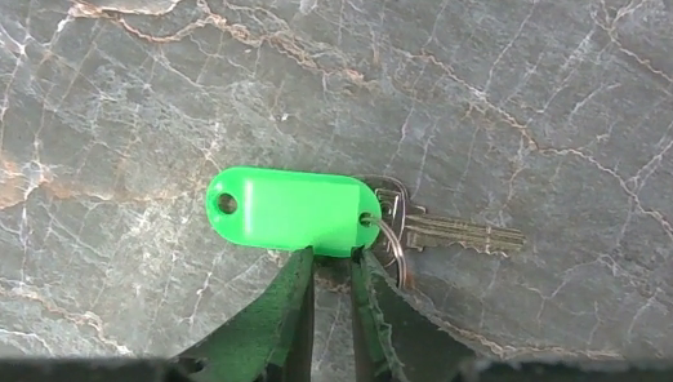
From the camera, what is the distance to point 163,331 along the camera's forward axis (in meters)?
0.161

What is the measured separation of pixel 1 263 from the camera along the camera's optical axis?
167mm

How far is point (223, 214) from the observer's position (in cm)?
15.2

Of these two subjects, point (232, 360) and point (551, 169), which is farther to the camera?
point (551, 169)

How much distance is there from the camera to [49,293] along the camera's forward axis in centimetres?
16.5

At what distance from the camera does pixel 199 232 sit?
0.527 feet

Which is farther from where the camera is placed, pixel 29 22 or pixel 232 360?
pixel 29 22

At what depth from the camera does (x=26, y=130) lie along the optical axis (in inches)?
6.55

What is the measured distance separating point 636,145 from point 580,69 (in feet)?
0.083

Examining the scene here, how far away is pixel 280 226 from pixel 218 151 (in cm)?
3.1

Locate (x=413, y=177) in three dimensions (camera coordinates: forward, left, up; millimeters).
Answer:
(155, -21, 4)

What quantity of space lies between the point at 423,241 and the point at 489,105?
0.042 meters

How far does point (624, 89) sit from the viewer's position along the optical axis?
0.491 feet

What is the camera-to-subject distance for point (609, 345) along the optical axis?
14.9 cm

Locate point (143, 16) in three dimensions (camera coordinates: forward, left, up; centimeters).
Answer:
(16.3, 5.6, 5.1)

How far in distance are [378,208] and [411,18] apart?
0.054 metres

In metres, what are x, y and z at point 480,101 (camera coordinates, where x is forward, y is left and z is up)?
(0.153, -0.039, 0.025)

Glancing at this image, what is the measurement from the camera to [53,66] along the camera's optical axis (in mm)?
166

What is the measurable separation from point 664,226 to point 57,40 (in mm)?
180

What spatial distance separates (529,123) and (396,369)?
101 millimetres
